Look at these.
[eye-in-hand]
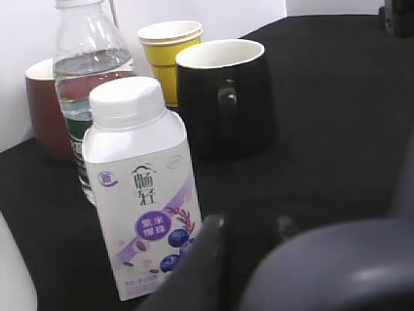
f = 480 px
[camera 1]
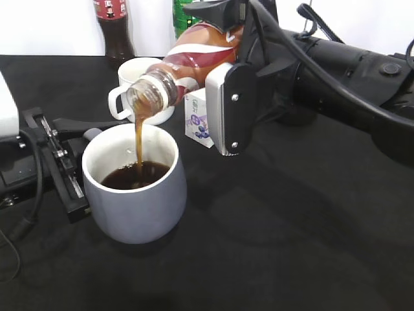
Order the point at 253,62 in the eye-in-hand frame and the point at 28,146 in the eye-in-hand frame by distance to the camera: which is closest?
The point at 253,62 in the eye-in-hand frame.

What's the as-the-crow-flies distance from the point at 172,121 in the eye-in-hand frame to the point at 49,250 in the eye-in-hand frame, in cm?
Approx. 13.6cm.

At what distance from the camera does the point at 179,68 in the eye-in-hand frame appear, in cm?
Approx. 40.1cm.

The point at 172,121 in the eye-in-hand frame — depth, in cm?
Approx. 26.7cm.

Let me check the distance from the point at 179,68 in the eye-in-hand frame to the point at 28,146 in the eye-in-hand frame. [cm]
Approx. 18.6cm.

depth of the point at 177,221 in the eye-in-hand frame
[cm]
Approx. 26.9cm.

